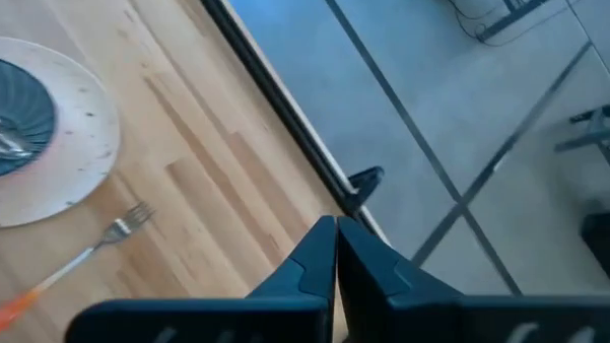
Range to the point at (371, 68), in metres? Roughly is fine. About 2.2 metres
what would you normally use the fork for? eating food
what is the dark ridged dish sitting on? it's sitting on a white plate.
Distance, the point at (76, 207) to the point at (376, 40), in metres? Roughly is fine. About 2.2 metres
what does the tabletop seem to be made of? light wood
